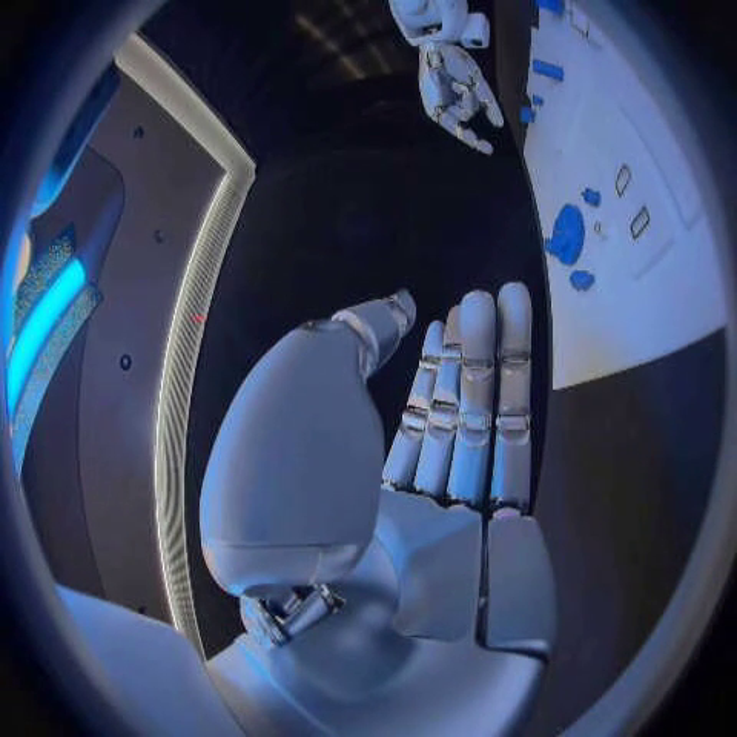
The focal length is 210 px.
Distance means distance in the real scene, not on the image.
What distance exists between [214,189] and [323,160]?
970 mm

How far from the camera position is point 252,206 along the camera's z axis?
1.24 m

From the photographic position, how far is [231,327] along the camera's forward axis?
1.03 m

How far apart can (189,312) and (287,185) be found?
96.8 cm

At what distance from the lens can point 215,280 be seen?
3.940ft

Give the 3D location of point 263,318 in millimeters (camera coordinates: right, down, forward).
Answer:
(-554, -211, 954)

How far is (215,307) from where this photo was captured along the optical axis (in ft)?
3.70

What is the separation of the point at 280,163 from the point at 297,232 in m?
0.85

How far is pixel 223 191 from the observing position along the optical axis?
1.20 m

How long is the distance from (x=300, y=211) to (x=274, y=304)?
485mm

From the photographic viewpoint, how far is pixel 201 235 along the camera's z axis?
1.11 m

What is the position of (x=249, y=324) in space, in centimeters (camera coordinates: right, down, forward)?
(-65.4, -19.6, 97.9)

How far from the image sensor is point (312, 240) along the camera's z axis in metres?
0.94

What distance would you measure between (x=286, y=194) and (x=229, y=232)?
58.2 centimetres

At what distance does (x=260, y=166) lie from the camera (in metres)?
1.37

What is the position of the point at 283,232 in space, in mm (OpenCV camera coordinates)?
(-515, -634, 1029)

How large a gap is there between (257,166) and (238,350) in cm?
153.6

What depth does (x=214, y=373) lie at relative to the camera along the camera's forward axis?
1.01m
